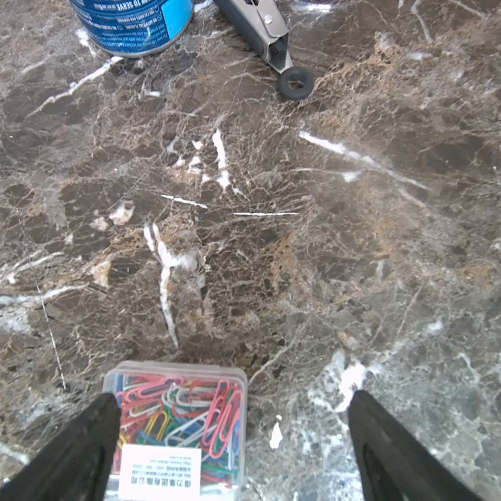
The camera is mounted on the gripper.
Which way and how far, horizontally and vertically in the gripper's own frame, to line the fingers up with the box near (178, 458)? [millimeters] left by 25 mm; down by 44 mm
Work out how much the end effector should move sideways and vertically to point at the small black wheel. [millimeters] right by 39 mm; up by 97 mm
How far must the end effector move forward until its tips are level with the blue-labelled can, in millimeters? 159 mm
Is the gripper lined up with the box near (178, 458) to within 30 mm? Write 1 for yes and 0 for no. 0
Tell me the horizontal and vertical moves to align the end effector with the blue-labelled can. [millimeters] left by 67 mm; up by 126 mm
